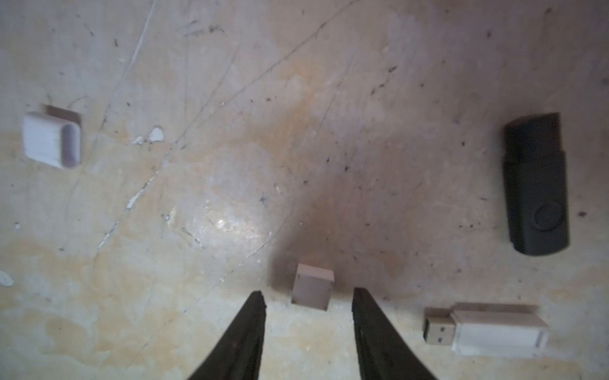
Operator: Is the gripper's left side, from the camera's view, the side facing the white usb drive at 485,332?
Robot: no
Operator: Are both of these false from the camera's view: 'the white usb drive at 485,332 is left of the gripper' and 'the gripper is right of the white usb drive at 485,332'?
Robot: yes
